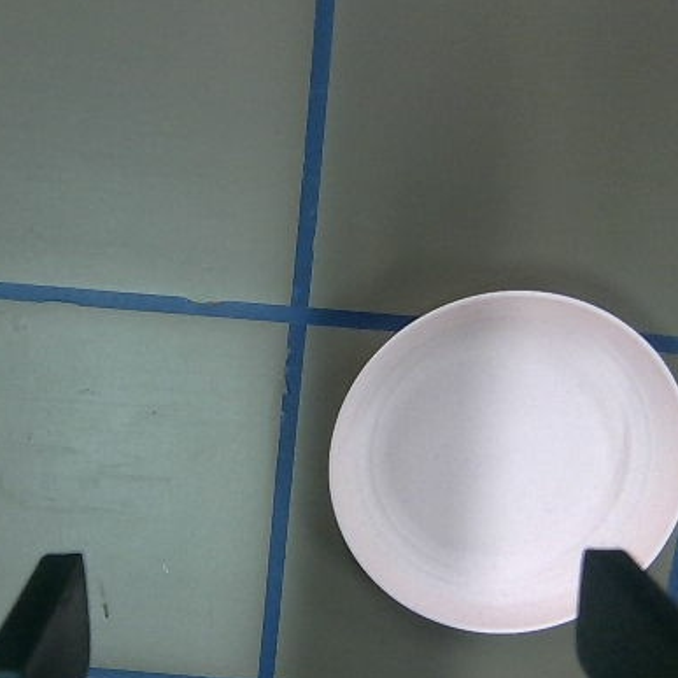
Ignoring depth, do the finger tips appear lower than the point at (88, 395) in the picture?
yes
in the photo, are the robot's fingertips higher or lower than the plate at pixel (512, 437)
lower
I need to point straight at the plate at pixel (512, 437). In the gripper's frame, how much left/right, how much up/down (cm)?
right: 12.0, down: 6.2
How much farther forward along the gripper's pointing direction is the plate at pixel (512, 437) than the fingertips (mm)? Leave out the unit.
309
